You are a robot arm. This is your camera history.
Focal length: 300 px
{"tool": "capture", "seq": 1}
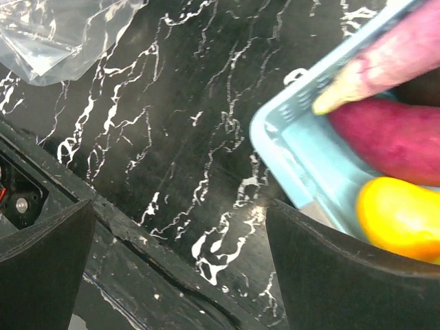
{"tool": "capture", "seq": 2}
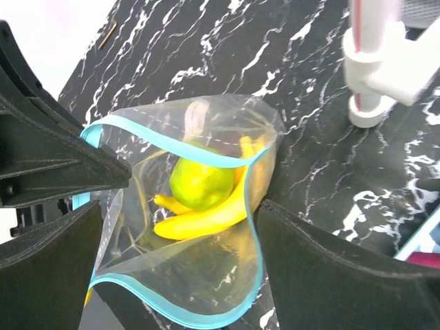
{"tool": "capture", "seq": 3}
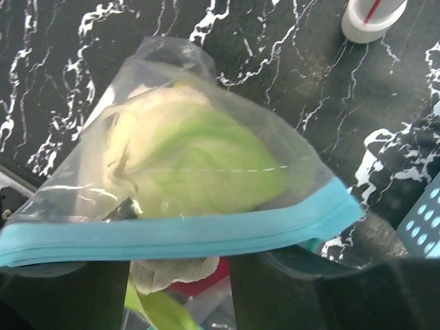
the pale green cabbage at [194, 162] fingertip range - 4.6 cm
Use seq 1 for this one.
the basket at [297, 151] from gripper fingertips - 15.1 cm
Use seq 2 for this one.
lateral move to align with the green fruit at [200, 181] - Right by 2.2 cm
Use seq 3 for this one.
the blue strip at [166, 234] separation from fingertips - 6.3 cm
